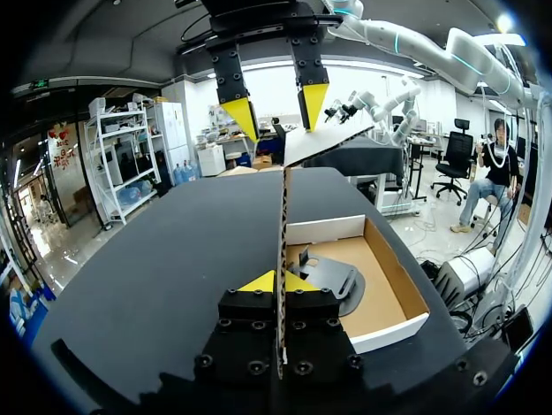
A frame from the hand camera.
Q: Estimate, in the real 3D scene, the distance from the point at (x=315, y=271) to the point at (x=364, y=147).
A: 118.5 cm
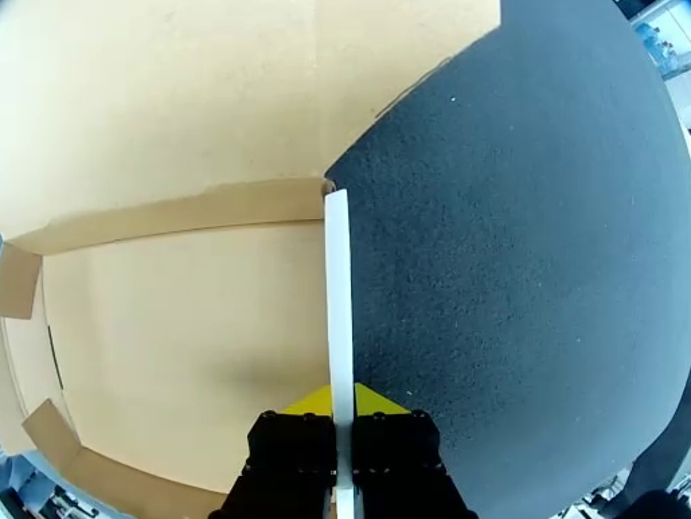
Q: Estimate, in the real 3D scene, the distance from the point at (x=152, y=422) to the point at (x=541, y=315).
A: 20.1 cm
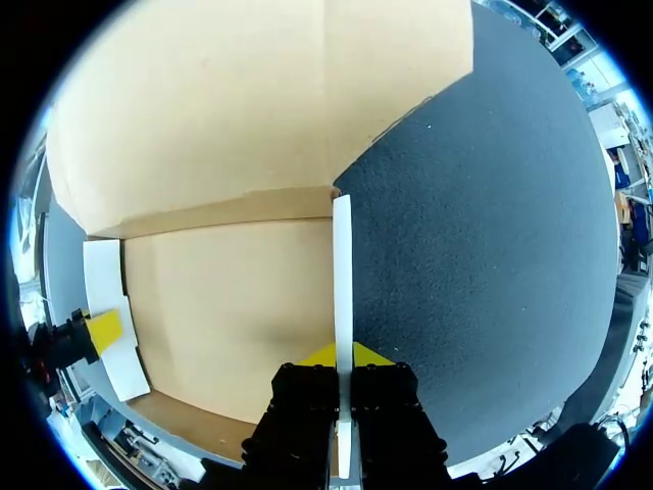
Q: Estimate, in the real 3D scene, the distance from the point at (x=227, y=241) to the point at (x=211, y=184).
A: 3.4 cm
